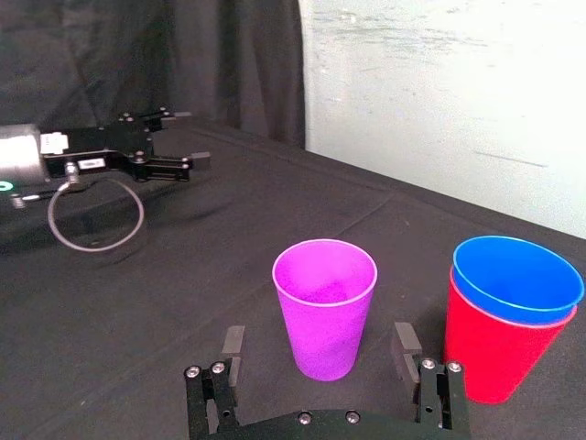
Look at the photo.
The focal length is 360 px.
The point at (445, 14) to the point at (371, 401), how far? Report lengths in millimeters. approximately 673 mm
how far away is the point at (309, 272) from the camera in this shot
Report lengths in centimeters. approximately 25.6 cm
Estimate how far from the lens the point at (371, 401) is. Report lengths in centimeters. approximately 23.3 cm
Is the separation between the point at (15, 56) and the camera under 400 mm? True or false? false
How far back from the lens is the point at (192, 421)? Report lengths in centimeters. approximately 13.5 cm
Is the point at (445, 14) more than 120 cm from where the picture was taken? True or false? false
